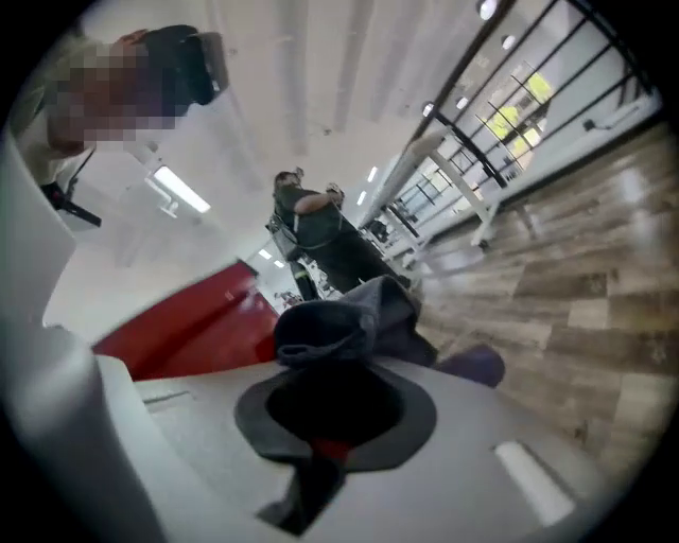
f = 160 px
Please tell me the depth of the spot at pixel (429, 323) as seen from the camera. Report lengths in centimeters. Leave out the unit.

73.6

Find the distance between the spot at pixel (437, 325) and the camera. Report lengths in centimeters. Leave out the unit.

67.4

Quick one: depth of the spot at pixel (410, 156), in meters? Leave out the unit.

0.951

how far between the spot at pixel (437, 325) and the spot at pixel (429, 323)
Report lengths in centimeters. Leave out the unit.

6.4

